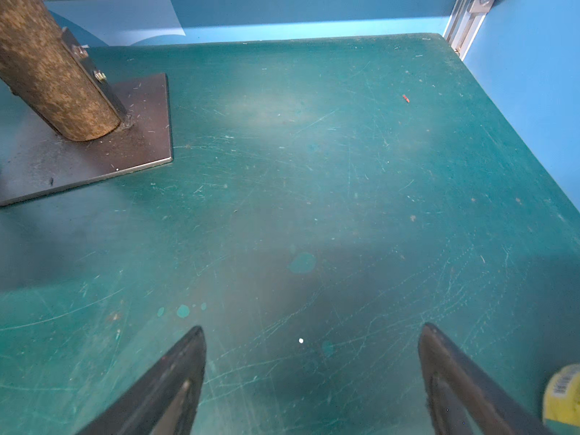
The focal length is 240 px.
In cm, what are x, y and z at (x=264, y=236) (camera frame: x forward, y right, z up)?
(20.2, -2.0, -1.4)

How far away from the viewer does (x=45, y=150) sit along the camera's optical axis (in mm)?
254

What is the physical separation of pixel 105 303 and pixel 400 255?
0.716 ft

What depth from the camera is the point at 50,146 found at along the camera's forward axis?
257 millimetres

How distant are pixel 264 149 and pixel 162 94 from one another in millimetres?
153

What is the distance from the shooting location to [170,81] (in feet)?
1.041

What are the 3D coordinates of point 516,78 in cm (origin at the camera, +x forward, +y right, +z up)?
(30.4, 30.7, 17.5)

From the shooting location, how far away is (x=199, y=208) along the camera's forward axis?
218 millimetres

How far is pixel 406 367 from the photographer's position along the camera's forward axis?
152 millimetres

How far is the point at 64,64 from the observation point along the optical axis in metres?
0.208

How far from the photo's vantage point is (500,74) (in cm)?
32.7

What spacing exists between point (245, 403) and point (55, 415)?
0.107m

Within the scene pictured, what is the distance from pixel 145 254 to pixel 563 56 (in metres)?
0.467

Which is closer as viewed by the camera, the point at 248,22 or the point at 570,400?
the point at 570,400

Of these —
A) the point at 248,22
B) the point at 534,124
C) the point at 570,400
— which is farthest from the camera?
the point at 248,22

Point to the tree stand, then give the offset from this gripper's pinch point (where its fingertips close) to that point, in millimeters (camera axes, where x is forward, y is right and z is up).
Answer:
(82, 151), offset (158, -216, 110)

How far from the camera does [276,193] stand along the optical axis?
0.733ft

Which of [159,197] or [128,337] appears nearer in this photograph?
[128,337]
